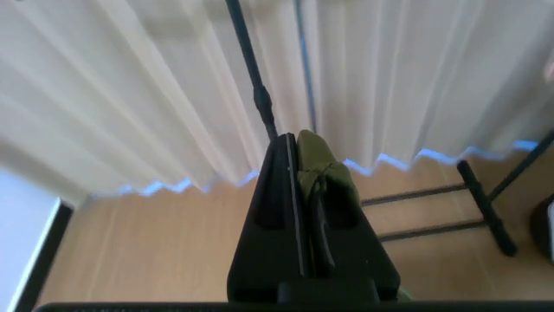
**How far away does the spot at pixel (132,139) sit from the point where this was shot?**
Roughly 1.12 m.

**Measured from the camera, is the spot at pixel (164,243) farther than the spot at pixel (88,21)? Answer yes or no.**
Yes.

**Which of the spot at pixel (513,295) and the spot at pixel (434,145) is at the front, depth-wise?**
The spot at pixel (513,295).

